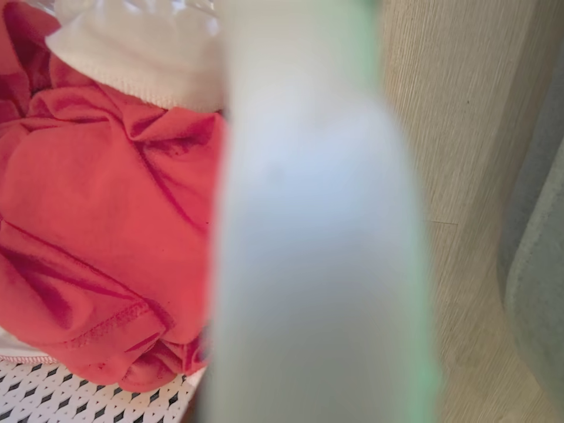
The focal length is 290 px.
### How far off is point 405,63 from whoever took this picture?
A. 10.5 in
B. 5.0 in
A. 10.5 in

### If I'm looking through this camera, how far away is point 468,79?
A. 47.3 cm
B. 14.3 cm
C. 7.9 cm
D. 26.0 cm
D. 26.0 cm

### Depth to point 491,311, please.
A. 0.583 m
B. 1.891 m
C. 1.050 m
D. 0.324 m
D. 0.324 m

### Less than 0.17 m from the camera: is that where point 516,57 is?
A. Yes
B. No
B. No

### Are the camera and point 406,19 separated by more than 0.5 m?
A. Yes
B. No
B. No

